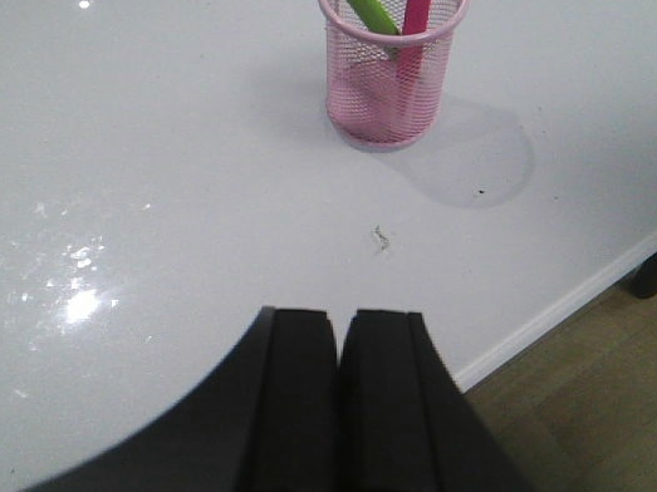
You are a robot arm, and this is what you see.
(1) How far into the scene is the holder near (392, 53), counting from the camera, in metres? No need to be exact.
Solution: 0.34 m
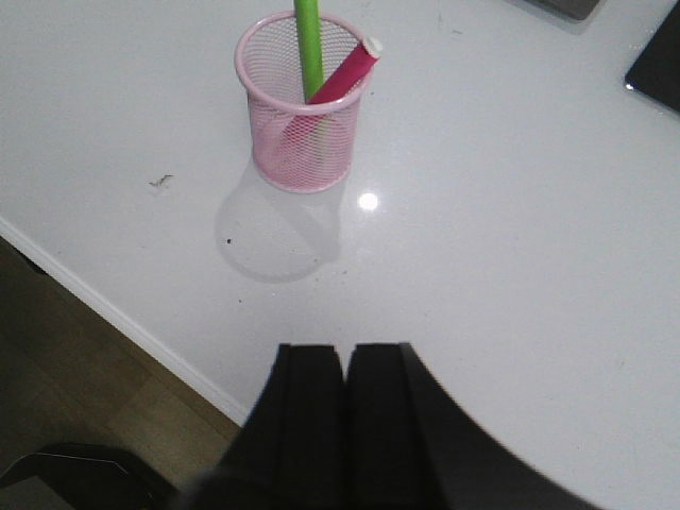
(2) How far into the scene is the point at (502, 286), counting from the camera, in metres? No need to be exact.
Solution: 0.38 m
